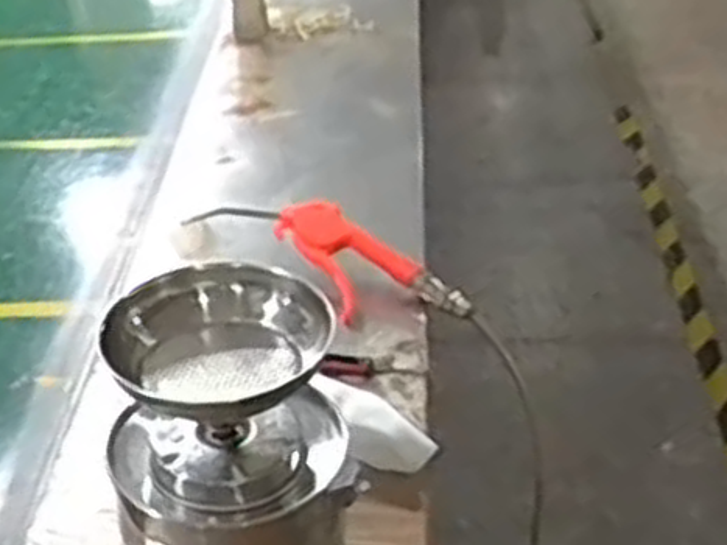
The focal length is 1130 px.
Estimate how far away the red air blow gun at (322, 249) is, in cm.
101.3
